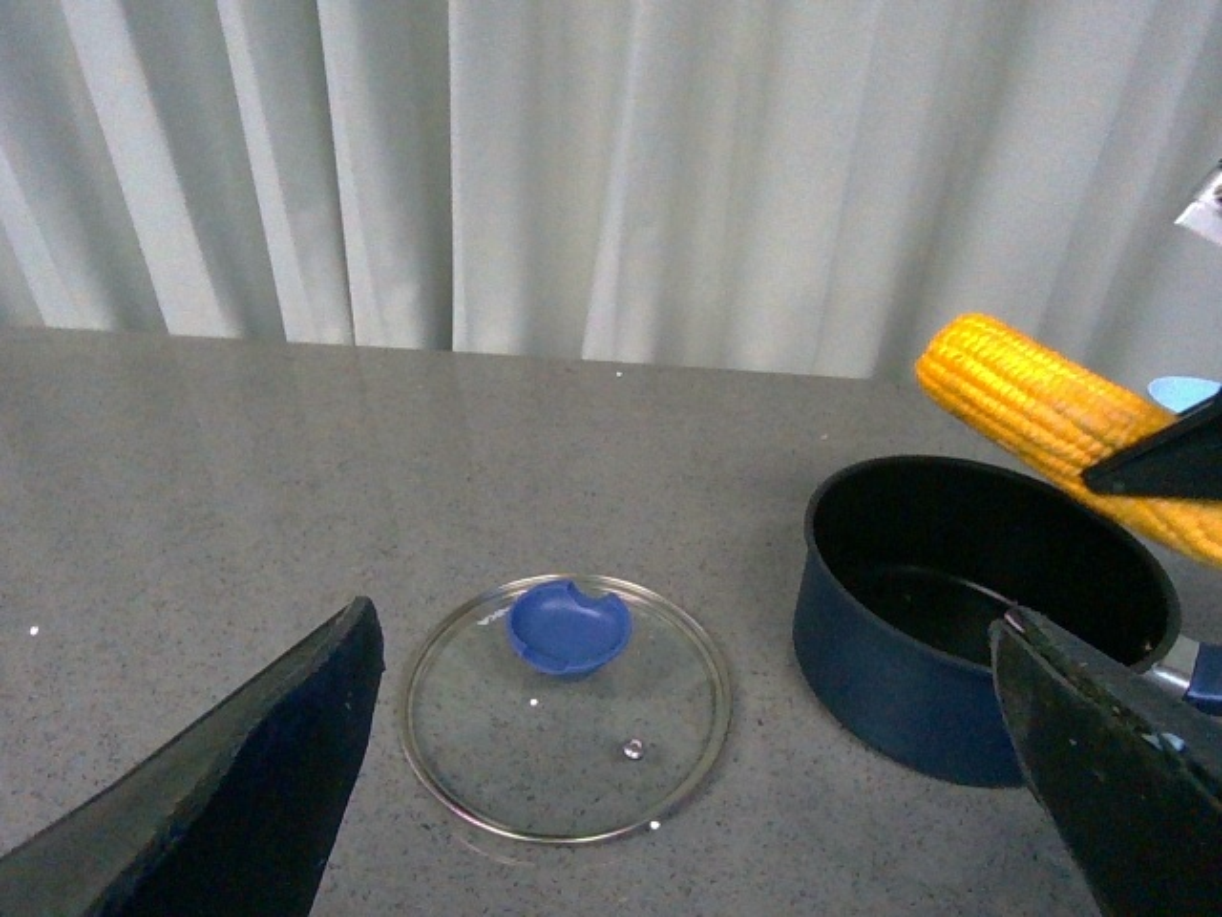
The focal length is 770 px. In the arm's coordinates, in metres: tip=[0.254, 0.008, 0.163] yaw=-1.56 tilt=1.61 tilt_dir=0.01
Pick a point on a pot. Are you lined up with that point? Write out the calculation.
Pot: pixel (974, 612)
Going straight down, the gripper lands: below the image
Gap right in the image ≈ 0.218 m
Gap up in the image ≈ 0.280 m
Image right, in the arm's axes = (cos(yaw), sin(yaw)) = (cos(-1.56), sin(-1.56)) = (0.011, -1.000)
Image up, in the arm's axes = (-sin(yaw), cos(yaw)) = (1.000, 0.011)
Move = gap right × image right + gap up × image up = 0.218 × (0.011, -1.000) + 0.280 × (1.000, 0.011) = (0.282, -0.215) m
Goal = tip + move = (0.254, 0.008) + (0.282, -0.215) = (0.536, -0.207) m
Length of the move = √(0.282² + (-0.215)²) = 0.355 m
Lined up (within 0.02 m)? 0.355 ≥ 0.02, so no
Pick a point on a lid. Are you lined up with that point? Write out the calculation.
Lid: pixel (568, 705)
Going straight down, the gripper lands: below the image
Gap right in the image ≈ -0.022 m
Gap up in the image ≈ 0.209 m
Image right, in the arm's axes = (cos(yaw), sin(yaw)) = (cos(-1.56), sin(-1.56)) = (0.011, -1.000)
Image up, in the arm's axes = (-sin(yaw), cos(yaw)) = (1.000, 0.011)
Move = gap right × image right + gap up × image up = -0.022 × (0.011, -1.000) + 0.209 × (1.000, 0.011) = (0.209, 0.024) m
Goal = tip + move = (0.254, 0.008) + (0.209, 0.024) = (0.463, 0.032) m
Length of the move = √(0.209² + 0.024²) = 0.210 m
Lined up (within 0.02 m)? 0.210 ≥ 0.02, so no
